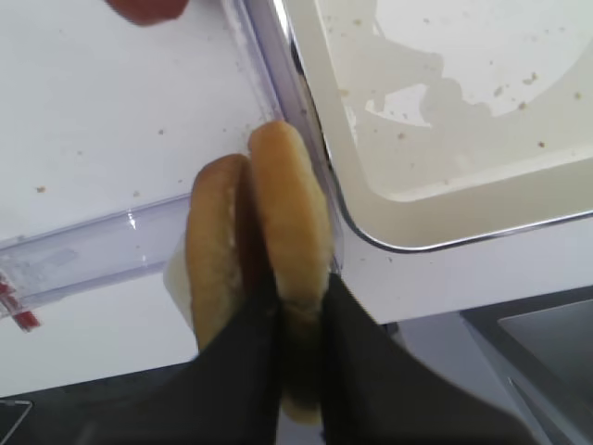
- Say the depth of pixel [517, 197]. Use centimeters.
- 18.2 centimeters
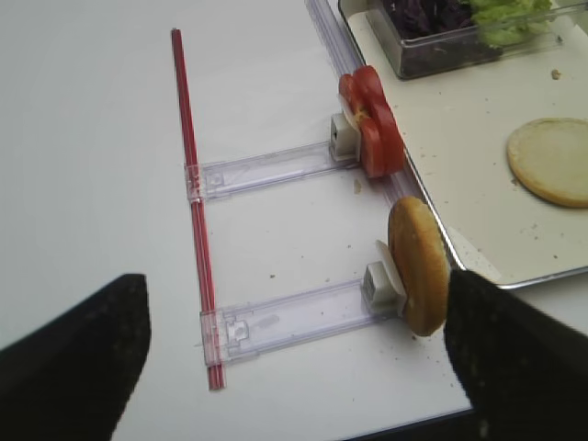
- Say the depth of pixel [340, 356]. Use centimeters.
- 31.5 centimeters
